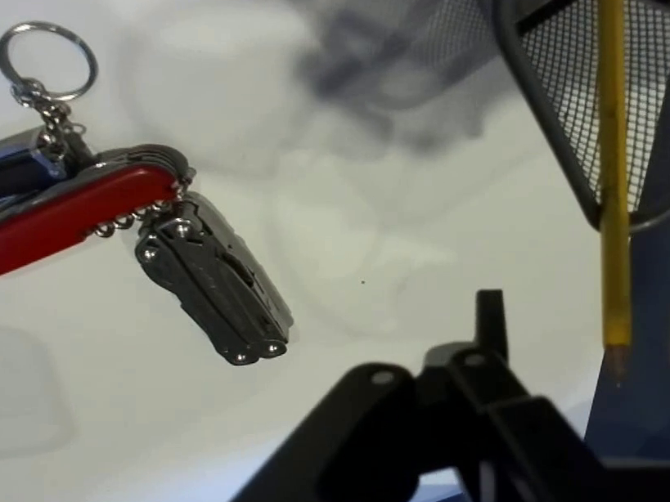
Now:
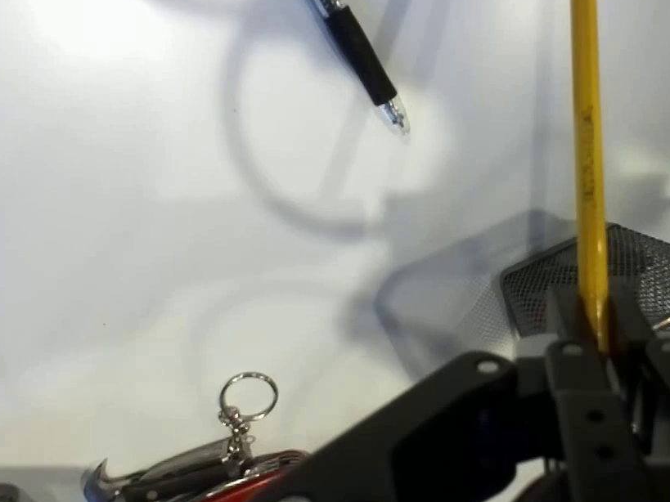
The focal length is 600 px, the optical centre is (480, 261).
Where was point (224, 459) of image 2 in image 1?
[35, 152]
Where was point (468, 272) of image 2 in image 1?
out of view
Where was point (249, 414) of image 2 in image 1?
[58, 91]
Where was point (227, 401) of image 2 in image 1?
[19, 68]
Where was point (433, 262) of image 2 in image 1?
out of view
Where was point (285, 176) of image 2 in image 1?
out of view
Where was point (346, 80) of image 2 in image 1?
out of view
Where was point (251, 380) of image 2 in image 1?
[43, 37]
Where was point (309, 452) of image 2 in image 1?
[173, 148]
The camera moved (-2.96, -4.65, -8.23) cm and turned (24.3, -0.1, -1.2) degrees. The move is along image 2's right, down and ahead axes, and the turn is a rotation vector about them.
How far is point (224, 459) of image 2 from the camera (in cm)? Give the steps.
In image 1: (35, 152)
Lens distortion: small
Without the rotation = (35, 152) rotated by (-24.3, 0.1, 1.2) degrees = (32, 401)
Disparity in x = 32 - 224 = -192 px
Pixels from centre = 32 - 480 = -448 px
Depth = (focal length × move right - pixels from centre × move ahead) / disparity = (600 × (-2.96) - (-448) × (-8.23)) / (-192) = (-1776 - 3687.04) / (-192) = -5463.04 / (-192) = 28.5 cm
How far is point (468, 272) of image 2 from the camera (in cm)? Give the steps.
In image 1: out of view, so can't triangulate
Depth by eye ≈ 30.3 cm
